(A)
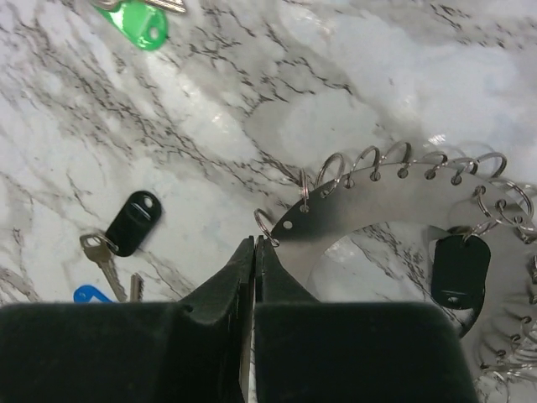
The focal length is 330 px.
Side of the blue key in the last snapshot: left.
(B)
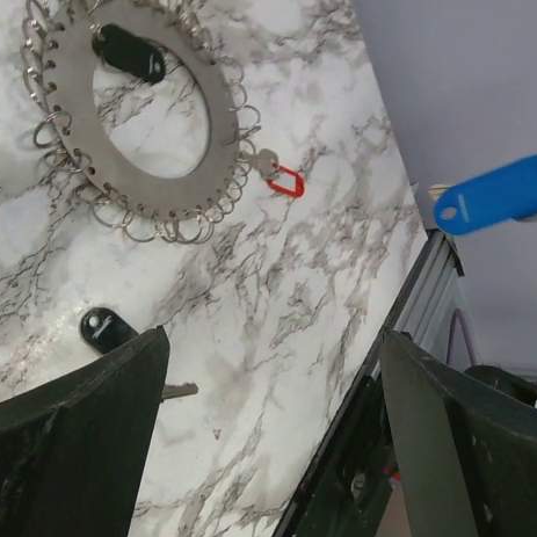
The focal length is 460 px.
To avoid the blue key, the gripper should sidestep left.
